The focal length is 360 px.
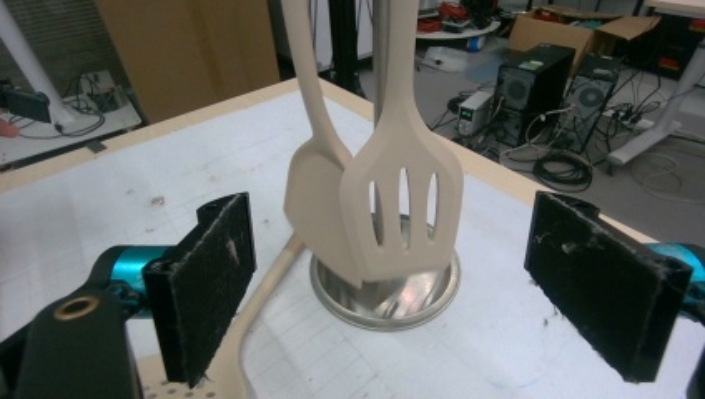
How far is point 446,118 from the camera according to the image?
1.91 meters

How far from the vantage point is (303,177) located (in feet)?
0.88

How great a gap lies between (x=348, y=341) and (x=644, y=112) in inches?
83.72

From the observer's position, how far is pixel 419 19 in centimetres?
266.5

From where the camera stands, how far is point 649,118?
1.75m

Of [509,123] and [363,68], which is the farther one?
[363,68]

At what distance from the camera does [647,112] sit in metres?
1.78

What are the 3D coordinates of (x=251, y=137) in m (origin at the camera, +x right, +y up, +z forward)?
(-0.161, 0.098, 0.576)

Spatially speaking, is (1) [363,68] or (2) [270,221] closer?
(2) [270,221]

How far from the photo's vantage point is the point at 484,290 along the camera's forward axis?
0.33 meters

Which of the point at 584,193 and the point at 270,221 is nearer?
the point at 270,221

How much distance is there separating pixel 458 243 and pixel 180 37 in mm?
1803

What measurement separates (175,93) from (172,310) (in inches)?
79.81

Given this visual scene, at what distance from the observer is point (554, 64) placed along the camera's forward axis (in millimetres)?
1497

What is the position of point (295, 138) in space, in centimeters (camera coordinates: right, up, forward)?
(-9.1, 9.3, 56.7)

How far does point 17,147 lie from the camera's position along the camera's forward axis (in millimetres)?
1720

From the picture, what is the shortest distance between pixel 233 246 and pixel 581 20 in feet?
9.12
